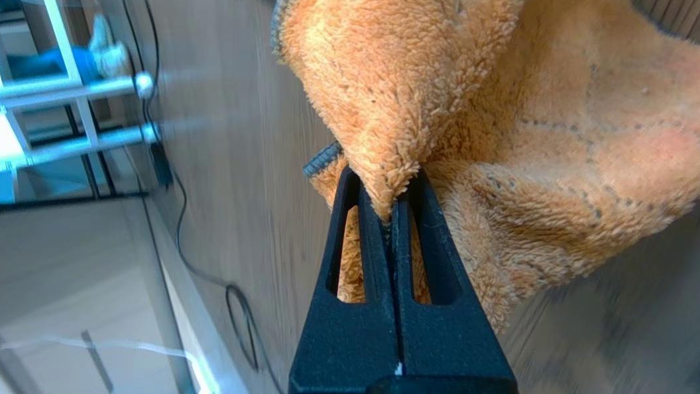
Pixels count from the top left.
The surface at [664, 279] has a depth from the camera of 0.194 m.
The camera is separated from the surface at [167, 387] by 2.445 m.
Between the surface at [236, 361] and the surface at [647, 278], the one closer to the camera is the surface at [647, 278].
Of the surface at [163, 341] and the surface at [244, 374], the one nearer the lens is the surface at [244, 374].
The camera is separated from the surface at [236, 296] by 0.903 m.
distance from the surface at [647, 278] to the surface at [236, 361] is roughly 1.073 m
